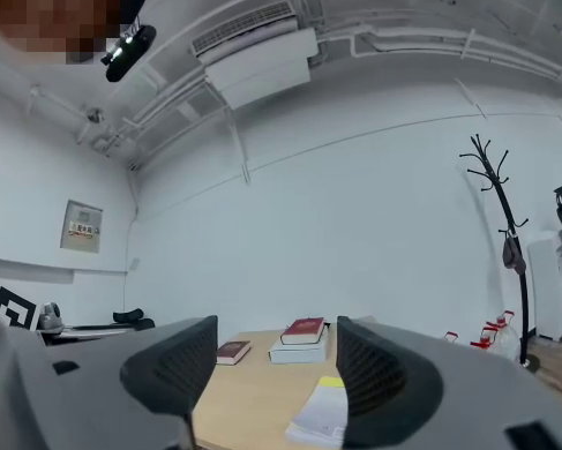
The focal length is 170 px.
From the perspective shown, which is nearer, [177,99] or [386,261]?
[386,261]

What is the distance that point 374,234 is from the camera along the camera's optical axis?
1118 millimetres

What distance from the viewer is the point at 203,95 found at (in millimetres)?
1619

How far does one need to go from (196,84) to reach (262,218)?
1540 mm

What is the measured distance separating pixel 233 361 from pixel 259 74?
2.063 m

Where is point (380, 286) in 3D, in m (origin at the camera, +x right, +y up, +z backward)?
(0.660, -0.403, -1.028)

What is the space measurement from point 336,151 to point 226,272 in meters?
1.344

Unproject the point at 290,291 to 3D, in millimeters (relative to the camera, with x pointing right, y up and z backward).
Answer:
(68, -475, -1195)

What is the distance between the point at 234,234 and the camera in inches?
56.27

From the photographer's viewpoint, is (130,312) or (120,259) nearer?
(130,312)

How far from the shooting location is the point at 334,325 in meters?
0.988

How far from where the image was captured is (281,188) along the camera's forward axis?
1.406 meters

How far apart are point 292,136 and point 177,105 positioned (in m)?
1.323

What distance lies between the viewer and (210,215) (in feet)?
5.090

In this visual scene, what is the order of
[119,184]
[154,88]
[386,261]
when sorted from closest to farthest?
[386,261] → [154,88] → [119,184]

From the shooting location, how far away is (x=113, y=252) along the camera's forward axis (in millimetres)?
1518

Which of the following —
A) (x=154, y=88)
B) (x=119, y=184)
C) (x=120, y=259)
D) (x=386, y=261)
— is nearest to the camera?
(x=386, y=261)

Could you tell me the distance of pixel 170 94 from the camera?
1378 millimetres

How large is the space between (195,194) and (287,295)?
1.332 metres

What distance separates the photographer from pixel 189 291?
4.688ft

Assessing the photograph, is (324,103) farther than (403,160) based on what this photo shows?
Yes

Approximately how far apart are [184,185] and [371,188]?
182.6 cm

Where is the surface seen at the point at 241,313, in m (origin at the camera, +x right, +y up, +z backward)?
(-0.306, -0.694, -1.252)
